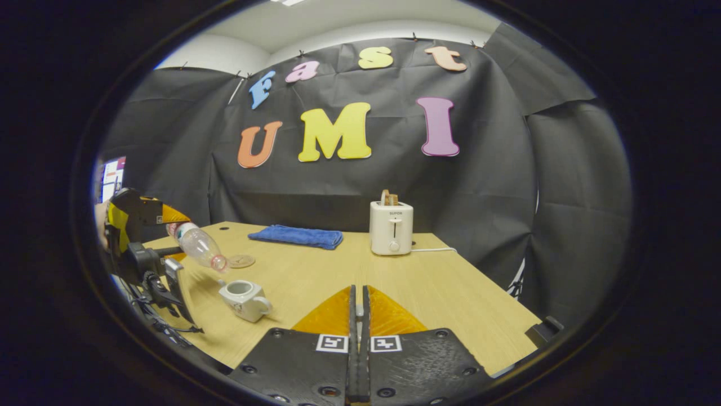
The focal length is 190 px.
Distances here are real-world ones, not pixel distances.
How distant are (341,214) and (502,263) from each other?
0.762m

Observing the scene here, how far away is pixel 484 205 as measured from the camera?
60.2cm

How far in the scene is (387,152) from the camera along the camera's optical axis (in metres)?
0.698

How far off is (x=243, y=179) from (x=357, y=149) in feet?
2.217

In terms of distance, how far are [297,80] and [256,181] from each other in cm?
74.9

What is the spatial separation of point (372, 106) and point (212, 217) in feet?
3.899

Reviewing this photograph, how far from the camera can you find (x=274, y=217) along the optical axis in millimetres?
835

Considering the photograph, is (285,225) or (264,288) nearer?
(264,288)

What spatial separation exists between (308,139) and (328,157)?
160 mm

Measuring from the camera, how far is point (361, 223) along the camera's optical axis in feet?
2.536

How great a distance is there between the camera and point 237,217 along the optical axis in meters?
0.896

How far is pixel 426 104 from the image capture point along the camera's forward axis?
1.978ft

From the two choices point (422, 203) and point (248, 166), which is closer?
point (422, 203)

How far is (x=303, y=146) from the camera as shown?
0.801 metres

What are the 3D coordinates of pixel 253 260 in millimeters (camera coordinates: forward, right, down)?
(413, -304, 165)

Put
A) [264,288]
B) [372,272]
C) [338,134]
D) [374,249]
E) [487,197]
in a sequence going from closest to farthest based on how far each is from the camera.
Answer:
[264,288] → [372,272] → [374,249] → [487,197] → [338,134]

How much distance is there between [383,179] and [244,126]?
3.223 ft

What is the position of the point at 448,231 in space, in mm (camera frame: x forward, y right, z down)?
(695, 360, 114)

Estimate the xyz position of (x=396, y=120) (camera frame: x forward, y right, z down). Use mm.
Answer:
(673, 142, -416)

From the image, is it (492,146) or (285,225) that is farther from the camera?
(285,225)

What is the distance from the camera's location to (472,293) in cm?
26.5

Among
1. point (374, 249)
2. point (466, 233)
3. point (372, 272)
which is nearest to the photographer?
point (372, 272)

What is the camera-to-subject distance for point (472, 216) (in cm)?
63.2
